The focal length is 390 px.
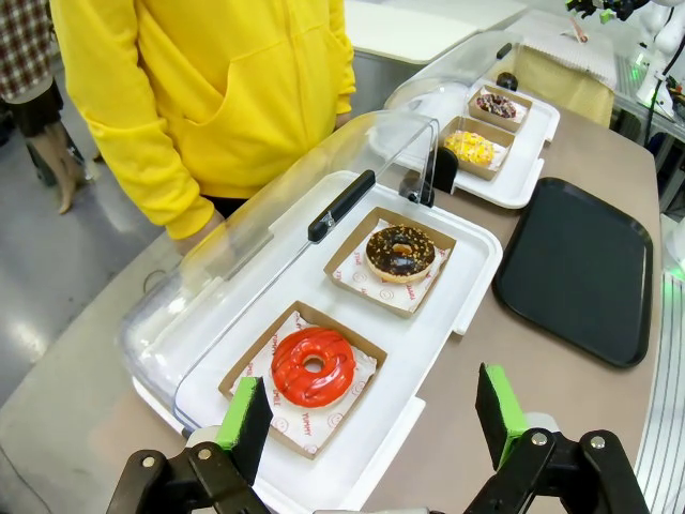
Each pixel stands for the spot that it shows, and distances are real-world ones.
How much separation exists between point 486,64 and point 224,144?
44.9cm

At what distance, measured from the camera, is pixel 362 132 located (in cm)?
42.2

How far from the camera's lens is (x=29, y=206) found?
205.1 cm

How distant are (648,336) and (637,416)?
0.433 feet

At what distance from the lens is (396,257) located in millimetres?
510

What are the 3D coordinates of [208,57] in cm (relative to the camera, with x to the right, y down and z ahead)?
(-17.6, -26.9, 43.8)

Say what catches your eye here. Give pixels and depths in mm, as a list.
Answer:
- black tray (583, 269): 534 mm

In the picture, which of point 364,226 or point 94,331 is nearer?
point 364,226

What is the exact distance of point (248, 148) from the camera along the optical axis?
55.5 cm

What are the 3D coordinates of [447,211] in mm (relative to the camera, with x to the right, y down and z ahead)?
(169, -83, 606)

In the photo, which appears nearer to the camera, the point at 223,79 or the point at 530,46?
the point at 223,79

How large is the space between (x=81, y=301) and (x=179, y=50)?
1.676 meters

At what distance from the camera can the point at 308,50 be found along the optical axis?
532mm

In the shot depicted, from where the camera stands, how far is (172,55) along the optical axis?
1.364 feet

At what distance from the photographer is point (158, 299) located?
422 mm

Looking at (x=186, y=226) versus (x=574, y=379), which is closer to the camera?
(x=574, y=379)

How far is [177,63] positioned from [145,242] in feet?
5.314

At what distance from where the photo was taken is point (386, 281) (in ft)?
1.671
